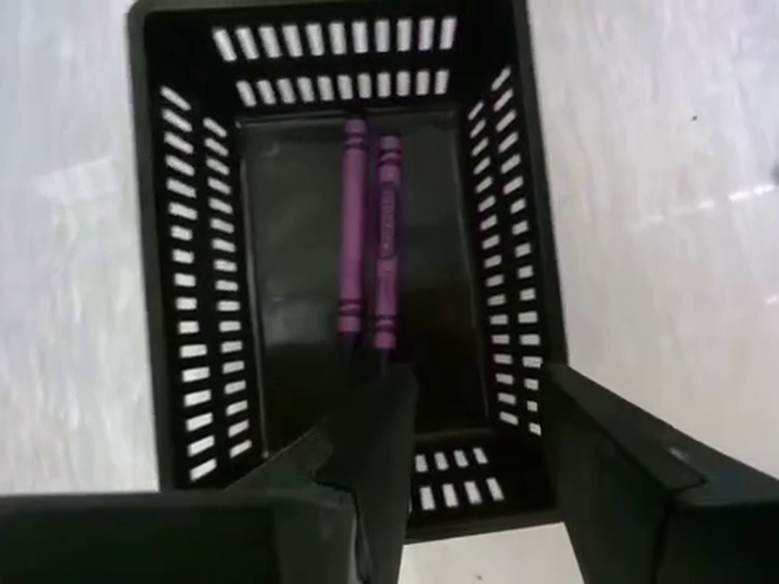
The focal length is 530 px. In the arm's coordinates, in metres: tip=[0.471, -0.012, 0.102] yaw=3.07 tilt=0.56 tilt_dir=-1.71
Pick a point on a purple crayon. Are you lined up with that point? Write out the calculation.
Purple crayon: pixel (356, 135)
Going straight down, the gripper lands at: (446, 397)
Gap right in the image ≈ -0.035 m
Gap up in the image ≈ 0.096 m
Image right, in the arm's axes = (cos(yaw), sin(yaw)) = (cos(3.07), sin(3.07)) = (-0.997, 0.072)
Image up, in the arm's axes = (-sin(yaw), cos(yaw)) = (-0.072, -0.997)
Move = gap right × image right + gap up × image up = -0.035 × (-0.997, 0.072) + 0.096 × (-0.072, -0.997) = (0.028, -0.098) m
Goal = tip + move = (0.471, -0.012) + (0.028, -0.098) = (0.499, -0.110) m
Distance to move = √(0.028² + (-0.098)²) = 0.102 m
Lined up (within 0.02 m)? 0.102 ≥ 0.02, so no
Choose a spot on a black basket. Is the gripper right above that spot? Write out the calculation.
Black basket: pixel (255, 72)
Going straight down, the gripper lands at: (446, 397)
Gap right in the image ≈ -0.066 m
Gap up in the image ≈ 0.104 m
Image right, in the arm's axes = (cos(yaw), sin(yaw)) = (cos(3.07), sin(3.07)) = (-0.997, 0.072)
Image up, in the arm's axes = (-sin(yaw), cos(yaw)) = (-0.072, -0.997)
Move = gap right × image right + gap up × image up = -0.066 × (-0.997, 0.072) + 0.104 × (-0.072, -0.997) = (0.058, -0.108) m
Goal = tip + move = (0.471, -0.012) + (0.058, -0.108) = (0.529, -0.120) m
Distance to move = √(0.058² + (-0.108)²) = 0.123 m
Lined up (within 0.02 m)? 0.123 ≥ 0.02, so no
